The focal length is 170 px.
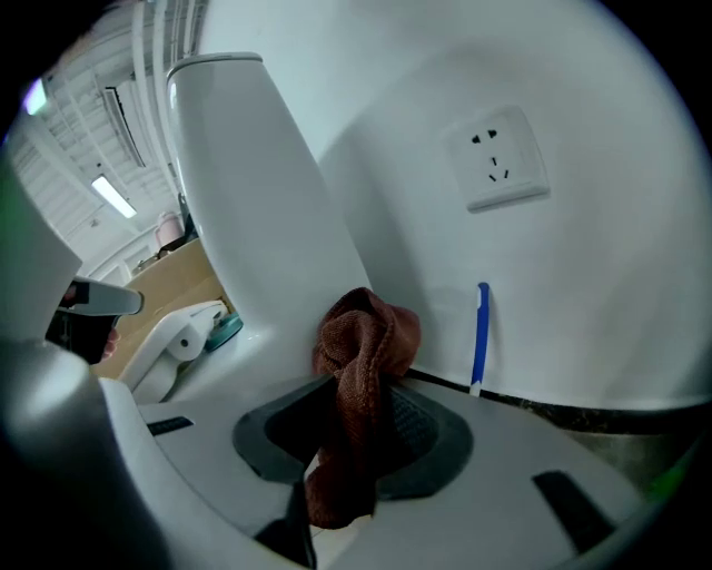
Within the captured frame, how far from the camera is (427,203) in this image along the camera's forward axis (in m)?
0.177

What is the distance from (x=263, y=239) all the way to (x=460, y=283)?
0.222 metres

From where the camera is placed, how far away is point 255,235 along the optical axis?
0.110 metres

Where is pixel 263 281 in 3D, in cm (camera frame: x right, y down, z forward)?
(-6.7, -0.5, 11.3)

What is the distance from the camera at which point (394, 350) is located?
0.095 m

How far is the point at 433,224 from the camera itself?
0.609 feet

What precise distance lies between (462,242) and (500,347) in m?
0.164

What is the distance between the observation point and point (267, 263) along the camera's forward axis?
0.115 metres

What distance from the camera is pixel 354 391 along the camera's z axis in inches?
3.33

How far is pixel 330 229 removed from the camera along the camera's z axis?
147mm

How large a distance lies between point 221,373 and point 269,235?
0.343ft

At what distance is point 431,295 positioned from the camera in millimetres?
239

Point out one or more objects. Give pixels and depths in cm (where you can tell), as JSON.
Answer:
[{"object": "blue stick", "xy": [481, 334], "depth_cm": 16.8}, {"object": "reddish-brown cloth", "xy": [365, 338], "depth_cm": 9.8}, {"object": "socket", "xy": [497, 160]}]

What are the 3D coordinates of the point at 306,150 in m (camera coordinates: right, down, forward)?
(-0.048, -0.132, 0.133)

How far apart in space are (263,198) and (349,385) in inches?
5.68

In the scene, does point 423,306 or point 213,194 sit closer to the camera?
point 213,194

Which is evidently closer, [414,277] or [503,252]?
[503,252]

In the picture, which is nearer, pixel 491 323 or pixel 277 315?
pixel 277 315
